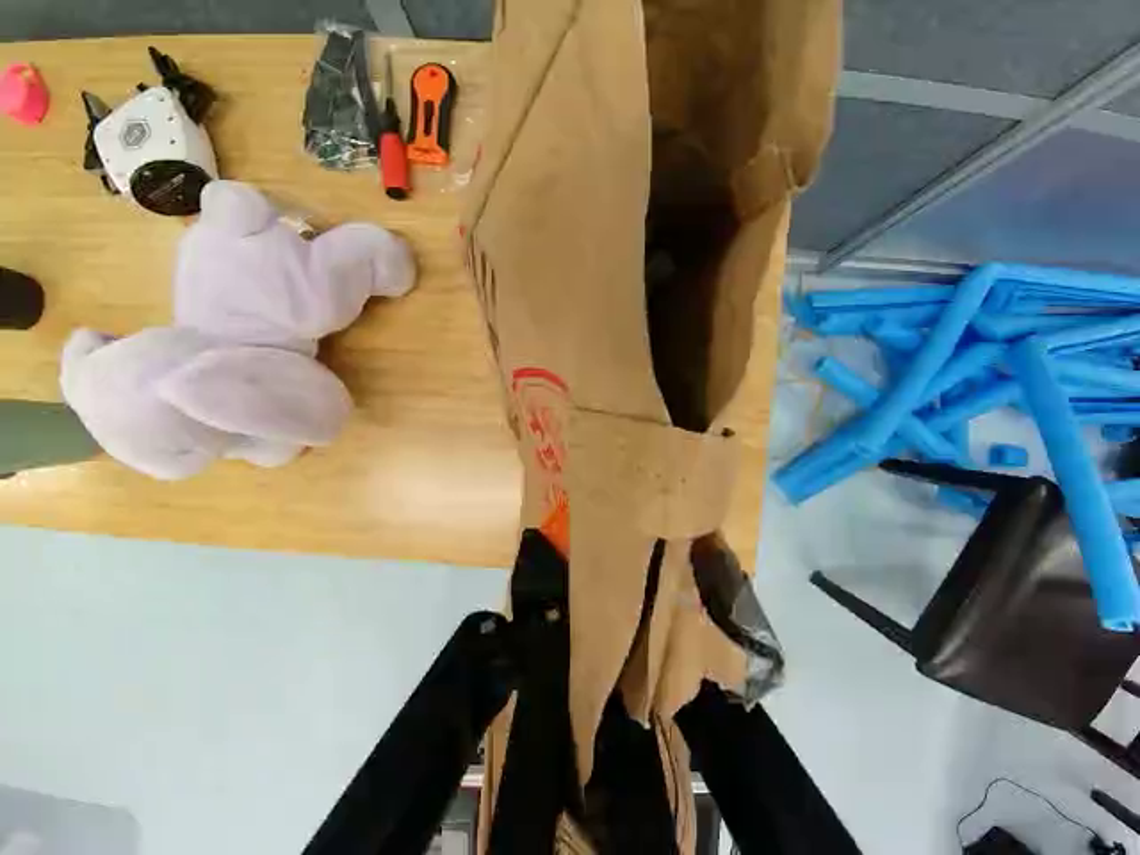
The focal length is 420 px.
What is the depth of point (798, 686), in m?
1.24
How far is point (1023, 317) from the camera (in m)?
1.01
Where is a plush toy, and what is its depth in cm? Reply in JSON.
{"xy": [227, 382], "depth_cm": 33.2}
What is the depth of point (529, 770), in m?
0.09
